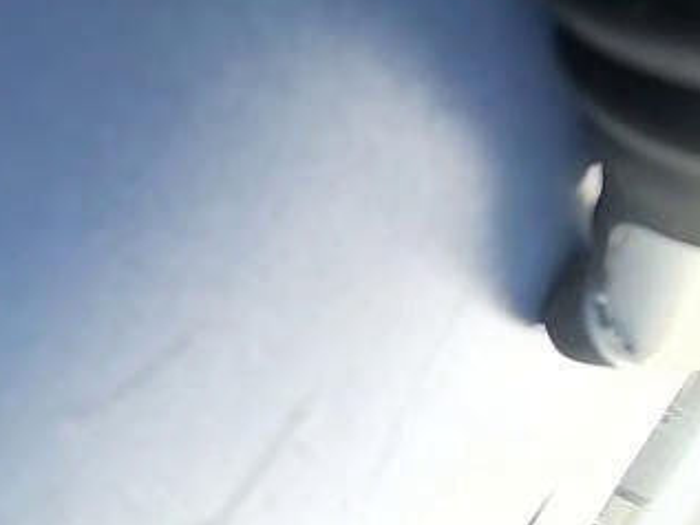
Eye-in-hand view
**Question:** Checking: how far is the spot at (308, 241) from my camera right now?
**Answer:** I'd say 7.4 centimetres.

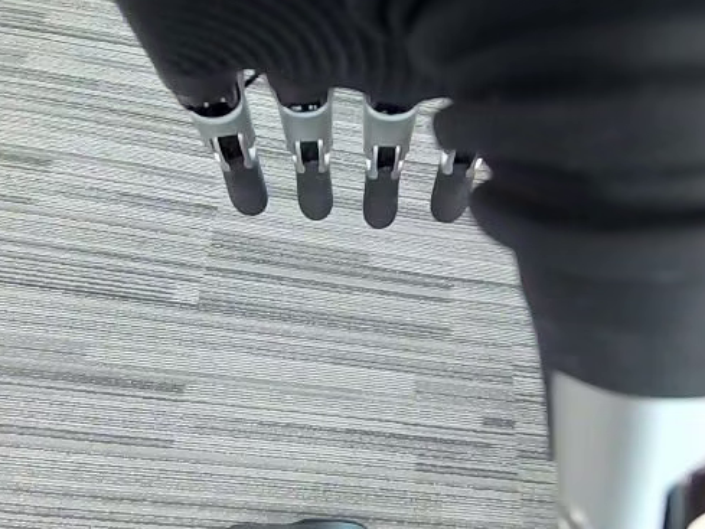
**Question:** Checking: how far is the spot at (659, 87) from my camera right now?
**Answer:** I'd say 4.8 centimetres.

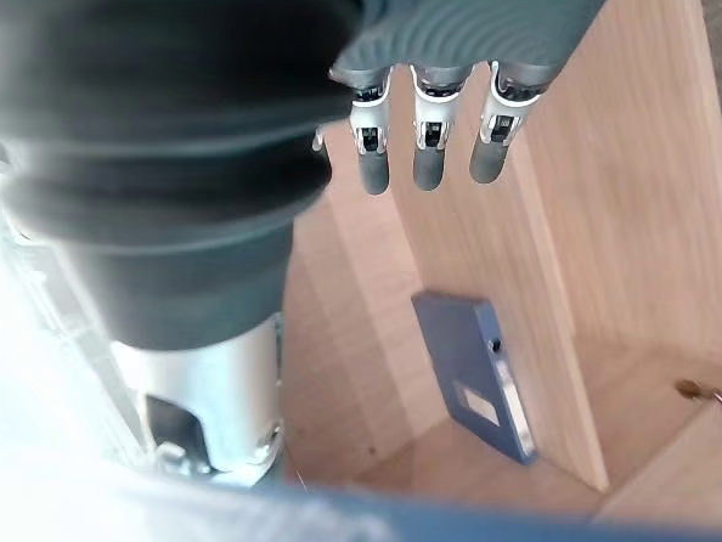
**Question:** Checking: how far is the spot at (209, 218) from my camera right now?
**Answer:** I'd say 5.4 centimetres.

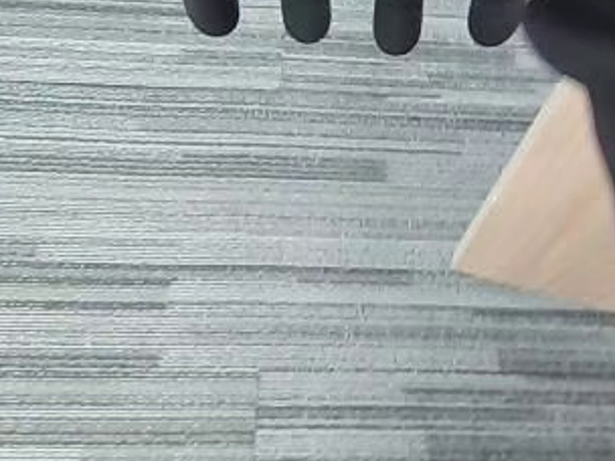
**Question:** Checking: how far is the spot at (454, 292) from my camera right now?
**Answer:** I'd say 52.8 centimetres.

